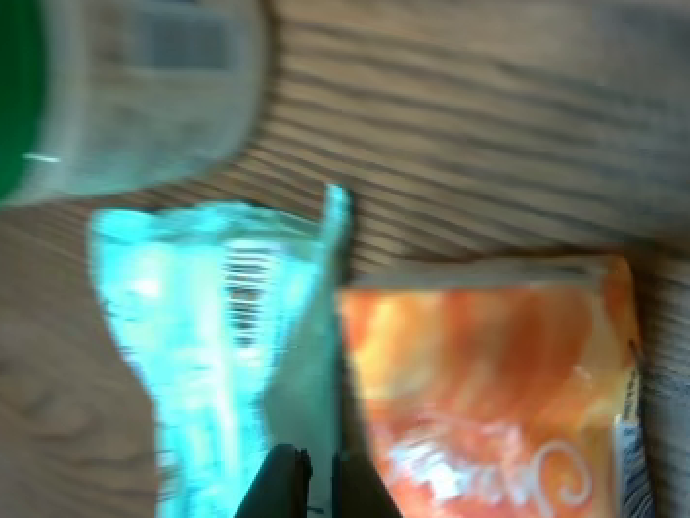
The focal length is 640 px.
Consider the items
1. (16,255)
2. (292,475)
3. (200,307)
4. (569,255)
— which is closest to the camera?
(292,475)

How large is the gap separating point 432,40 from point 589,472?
9.0 centimetres

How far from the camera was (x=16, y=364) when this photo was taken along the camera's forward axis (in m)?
0.27

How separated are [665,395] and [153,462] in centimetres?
17.3

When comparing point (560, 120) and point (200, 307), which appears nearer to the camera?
point (560, 120)

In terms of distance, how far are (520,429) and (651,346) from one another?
0.03 metres

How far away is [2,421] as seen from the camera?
28.9 centimetres

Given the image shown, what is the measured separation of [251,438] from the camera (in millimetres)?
146

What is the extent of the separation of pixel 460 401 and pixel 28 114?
0.303 ft

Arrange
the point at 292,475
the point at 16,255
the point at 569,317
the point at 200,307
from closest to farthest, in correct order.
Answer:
the point at 292,475 → the point at 569,317 → the point at 200,307 → the point at 16,255

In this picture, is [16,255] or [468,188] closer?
[468,188]

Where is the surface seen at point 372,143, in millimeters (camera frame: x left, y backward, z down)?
(-6, -149, -27)

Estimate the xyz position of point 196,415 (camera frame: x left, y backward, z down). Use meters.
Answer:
(0.038, -0.160, 0.039)

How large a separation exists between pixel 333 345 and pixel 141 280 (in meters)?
0.06

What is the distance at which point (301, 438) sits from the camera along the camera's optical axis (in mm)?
150

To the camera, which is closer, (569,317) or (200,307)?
(569,317)

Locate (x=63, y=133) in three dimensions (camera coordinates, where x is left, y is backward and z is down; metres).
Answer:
(0.052, -0.116, -0.023)

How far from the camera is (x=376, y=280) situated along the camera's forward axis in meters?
0.13

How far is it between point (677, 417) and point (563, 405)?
0.03 meters

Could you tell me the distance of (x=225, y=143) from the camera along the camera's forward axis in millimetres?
158

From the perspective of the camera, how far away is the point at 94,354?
0.767 ft

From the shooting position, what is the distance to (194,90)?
13.7 cm

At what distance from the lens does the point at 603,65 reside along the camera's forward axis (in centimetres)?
11.8
